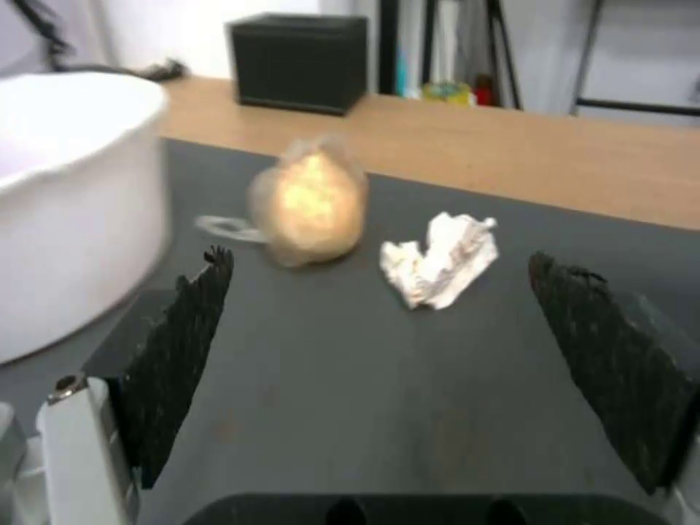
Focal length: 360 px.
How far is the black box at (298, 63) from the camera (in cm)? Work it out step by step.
True size ≈ 21.5 cm
Opposite edges: (232, 62), (366, 66)
Apparent size = √((366 - 232)² + (66 - 62)²) = 134 px
Distance from the camera = focal length × true size / apparent size = 360 × 21.5 / 134 = 57.8 cm
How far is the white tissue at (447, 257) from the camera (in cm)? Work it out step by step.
True size ≈ 7.7 cm
Opposite edges: (394, 285), (492, 235)
Apparent size = √((492 - 394)² + (285 - 235)²) = 110 px
Distance from the camera = focal length × true size / apparent size = 360 × 7.7 / 110 = 25.2 cm
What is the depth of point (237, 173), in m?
0.395
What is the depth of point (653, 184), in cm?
37.2
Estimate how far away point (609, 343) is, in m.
0.086
